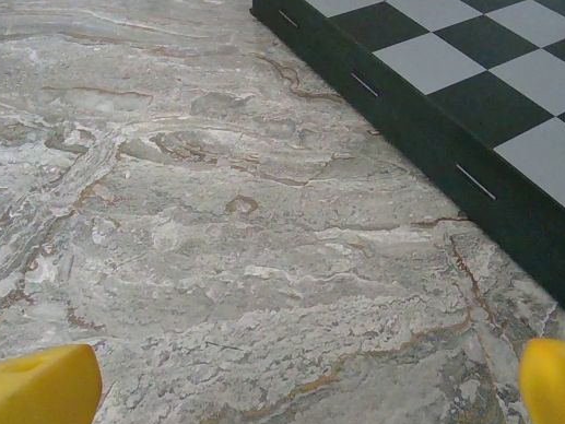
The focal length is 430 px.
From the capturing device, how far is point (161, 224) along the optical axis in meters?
0.195

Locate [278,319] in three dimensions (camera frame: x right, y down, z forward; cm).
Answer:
(-0.2, 4.2, 16.6)

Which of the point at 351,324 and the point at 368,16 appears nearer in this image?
the point at 351,324

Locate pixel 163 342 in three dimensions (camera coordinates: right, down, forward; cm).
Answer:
(-4.4, 4.8, 16.2)

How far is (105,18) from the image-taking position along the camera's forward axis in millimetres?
310

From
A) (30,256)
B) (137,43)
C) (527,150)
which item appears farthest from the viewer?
(137,43)

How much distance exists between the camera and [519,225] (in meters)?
0.169

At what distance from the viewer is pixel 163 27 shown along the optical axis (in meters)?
0.301

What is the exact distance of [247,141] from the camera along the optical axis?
0.228m

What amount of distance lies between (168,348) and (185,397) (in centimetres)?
1.9

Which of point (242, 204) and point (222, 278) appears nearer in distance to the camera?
point (222, 278)

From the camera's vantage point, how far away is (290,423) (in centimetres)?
14.4

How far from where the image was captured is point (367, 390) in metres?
0.149

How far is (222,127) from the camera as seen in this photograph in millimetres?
235

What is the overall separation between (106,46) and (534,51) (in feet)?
0.853

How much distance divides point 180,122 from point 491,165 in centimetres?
16.0

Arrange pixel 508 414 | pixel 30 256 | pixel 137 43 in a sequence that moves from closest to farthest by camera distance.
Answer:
pixel 508 414 < pixel 30 256 < pixel 137 43

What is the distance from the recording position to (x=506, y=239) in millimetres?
179

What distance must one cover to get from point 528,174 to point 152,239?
0.157 m

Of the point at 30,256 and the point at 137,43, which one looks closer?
the point at 30,256

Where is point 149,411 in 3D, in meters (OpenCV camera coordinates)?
(-0.045, 0.067, 0.147)

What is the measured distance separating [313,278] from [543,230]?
92mm

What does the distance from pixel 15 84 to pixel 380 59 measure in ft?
0.709
